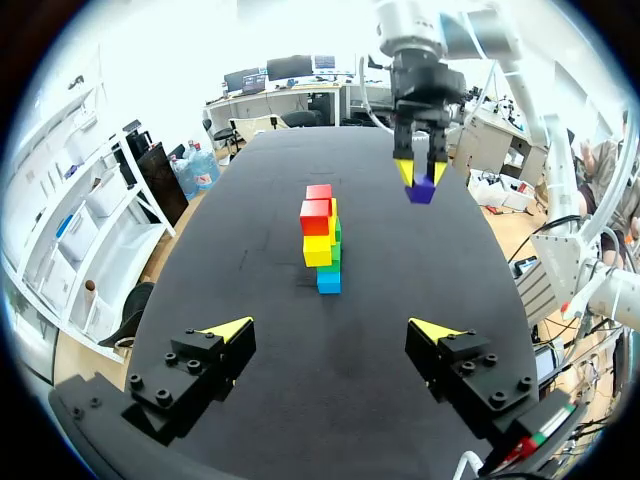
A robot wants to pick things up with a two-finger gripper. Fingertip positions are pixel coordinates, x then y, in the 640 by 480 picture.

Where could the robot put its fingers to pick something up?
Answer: [[295, 228], [342, 224]]

